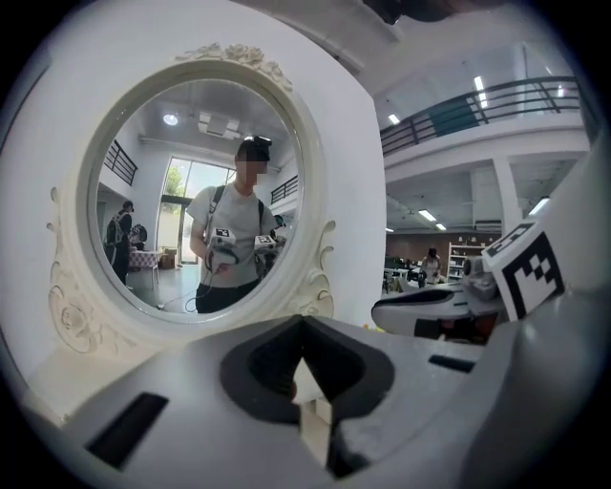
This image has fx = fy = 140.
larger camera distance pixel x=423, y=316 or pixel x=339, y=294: pixel x=339, y=294
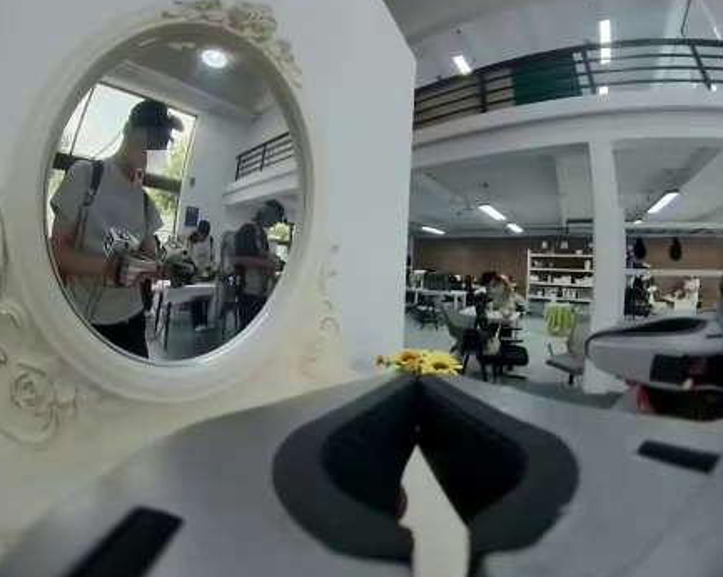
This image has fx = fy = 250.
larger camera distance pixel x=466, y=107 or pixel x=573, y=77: pixel x=466, y=107
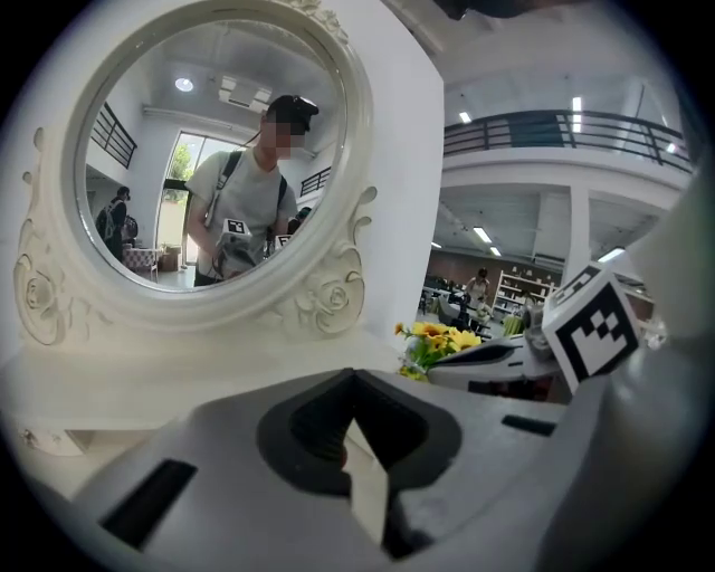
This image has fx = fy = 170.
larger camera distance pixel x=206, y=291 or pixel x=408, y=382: pixel x=206, y=291
